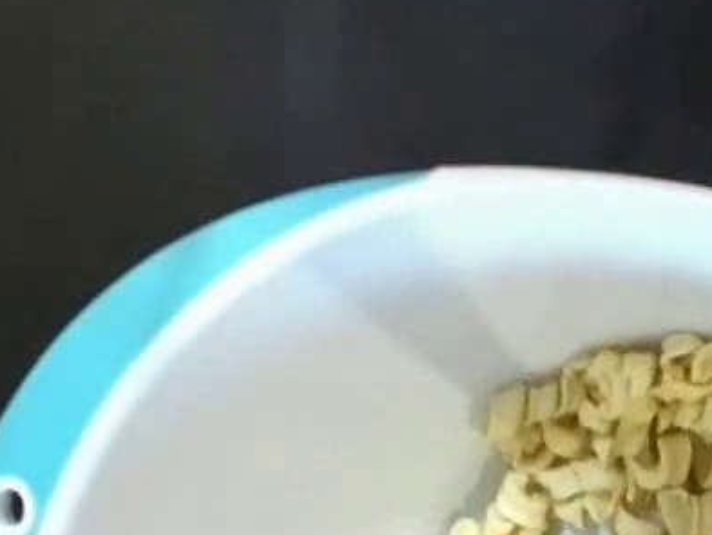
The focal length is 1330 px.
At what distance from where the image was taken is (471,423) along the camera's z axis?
1.401ft

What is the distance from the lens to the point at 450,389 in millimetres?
407

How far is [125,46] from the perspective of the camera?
520mm

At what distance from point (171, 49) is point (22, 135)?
0.065 m

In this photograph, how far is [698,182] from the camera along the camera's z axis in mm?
447

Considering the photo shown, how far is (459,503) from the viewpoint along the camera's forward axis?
44.6 cm

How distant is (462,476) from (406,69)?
5.72 inches

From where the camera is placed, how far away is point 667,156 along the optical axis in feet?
1.480

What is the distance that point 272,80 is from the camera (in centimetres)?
50.1

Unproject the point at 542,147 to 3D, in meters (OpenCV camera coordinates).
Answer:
(0.065, -0.042, 0.467)

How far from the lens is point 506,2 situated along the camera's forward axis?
18.54 inches

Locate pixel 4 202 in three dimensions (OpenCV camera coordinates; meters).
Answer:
(-0.125, -0.022, 0.538)

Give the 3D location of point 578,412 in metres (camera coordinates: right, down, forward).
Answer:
(0.070, 0.046, 0.422)

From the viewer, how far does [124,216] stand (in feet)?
1.711
